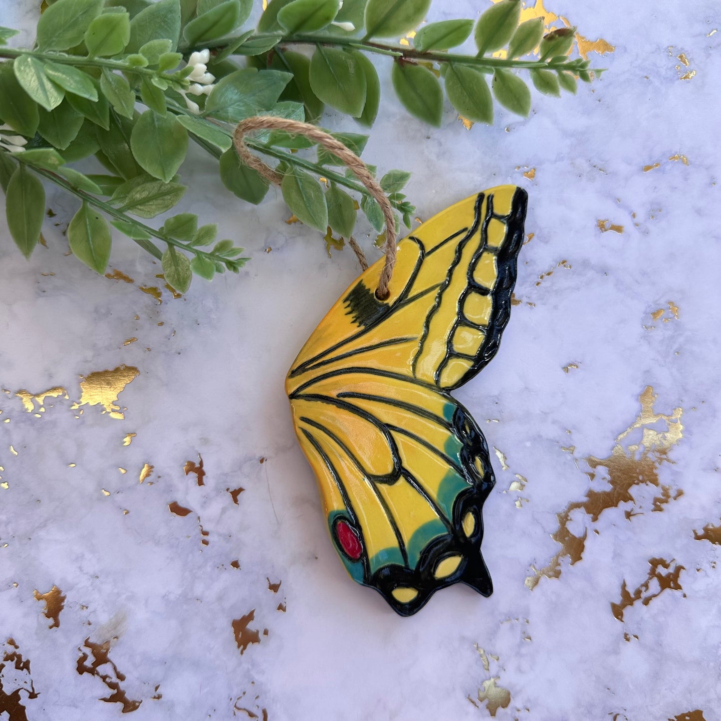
**Question:** In this image, is the ceramic butterfly wing ornament located at (409, 404) narrower than 8 cm? Return JSON.
**Answer:** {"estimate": true}

**Question:** real length of the green leaf located at (25, 209), in centimetres? Return JSON.
**Answer:** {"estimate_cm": 2.3}

**Question:** How wide must the gripper open to fit around the green leaf located at (25, 209), in centimetres? Return JSON.
**Answer:** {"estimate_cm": 1.0}

**Question:** Could you estimate how far the green leaf located at (25, 209) is from the camera, in centimetres? Return JSON.
**Answer:** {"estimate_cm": 20.0}

**Question:** Find the depth of the braided jute string located at (344, 157). Use centimetres. Return JSON.
**Answer:** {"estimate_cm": 19.8}

**Question:** how far away is the ceramic butterfly wing ornament located at (409, 404) from the camera in this shot
Use centimetres. Return JSON.
**Answer:** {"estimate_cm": 22.6}

